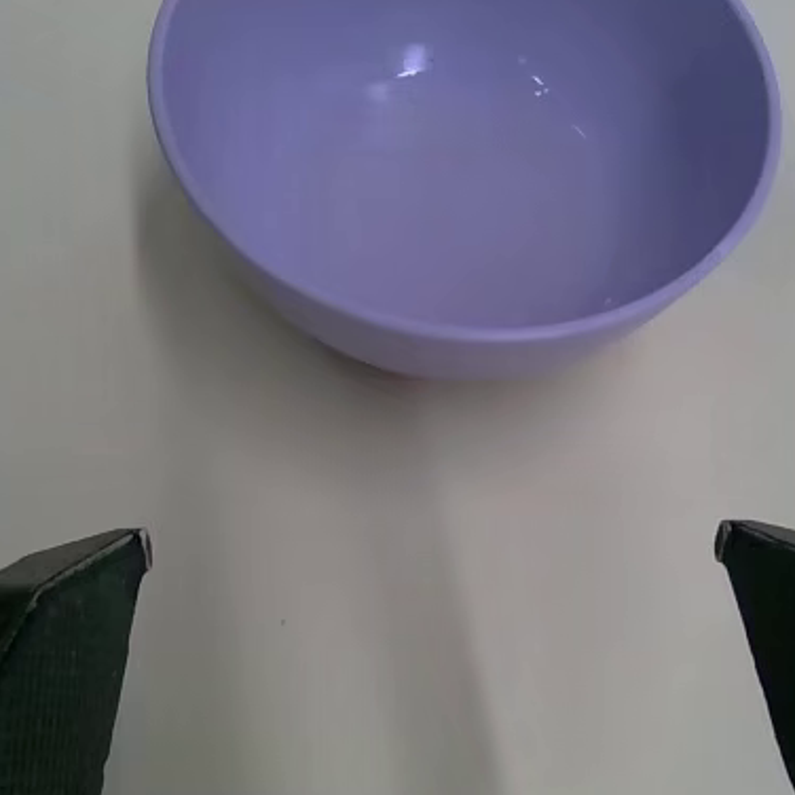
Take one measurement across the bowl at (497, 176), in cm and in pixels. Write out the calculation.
Actual size ~ 12.2 cm
Opposite edges: (176, 176), (772, 176)
Size in pixels = 772 - 176 = 596 px
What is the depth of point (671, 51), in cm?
21.4
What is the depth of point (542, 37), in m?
0.232
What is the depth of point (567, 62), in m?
0.232
